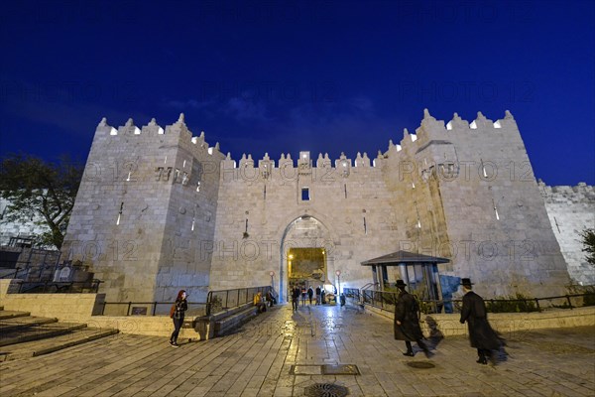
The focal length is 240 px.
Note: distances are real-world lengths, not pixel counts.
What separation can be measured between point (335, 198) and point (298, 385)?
17234mm

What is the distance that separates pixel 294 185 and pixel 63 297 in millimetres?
15373

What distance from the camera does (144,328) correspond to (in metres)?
7.82

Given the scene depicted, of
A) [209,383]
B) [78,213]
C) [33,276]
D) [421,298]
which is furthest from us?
[78,213]

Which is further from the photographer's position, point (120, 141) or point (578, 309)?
point (120, 141)

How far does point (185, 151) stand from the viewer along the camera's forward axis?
17781mm

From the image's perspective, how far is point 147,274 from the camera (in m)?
14.7

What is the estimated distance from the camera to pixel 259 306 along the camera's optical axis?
12.9 meters

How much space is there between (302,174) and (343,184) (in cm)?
359

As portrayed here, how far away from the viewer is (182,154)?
57.4 feet

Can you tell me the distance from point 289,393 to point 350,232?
651 inches

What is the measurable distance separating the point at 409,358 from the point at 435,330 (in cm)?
296

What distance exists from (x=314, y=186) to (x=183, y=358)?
54.6 ft

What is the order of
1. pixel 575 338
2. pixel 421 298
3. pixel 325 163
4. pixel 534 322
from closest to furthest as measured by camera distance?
1. pixel 575 338
2. pixel 534 322
3. pixel 421 298
4. pixel 325 163

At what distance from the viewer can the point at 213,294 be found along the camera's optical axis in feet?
30.1

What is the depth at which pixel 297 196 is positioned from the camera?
20.6 m

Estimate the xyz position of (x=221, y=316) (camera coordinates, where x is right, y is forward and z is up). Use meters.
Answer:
(-2.65, 8.51, -4.11)

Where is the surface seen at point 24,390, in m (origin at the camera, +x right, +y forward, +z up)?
(-4.08, 3.63, -2.86)

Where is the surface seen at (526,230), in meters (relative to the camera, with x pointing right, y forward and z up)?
(13.67, 14.55, -1.93)

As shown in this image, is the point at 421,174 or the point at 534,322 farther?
the point at 421,174

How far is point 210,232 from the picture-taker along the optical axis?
1958 cm

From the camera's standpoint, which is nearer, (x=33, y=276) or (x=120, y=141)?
(x=33, y=276)

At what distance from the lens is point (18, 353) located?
5262 mm
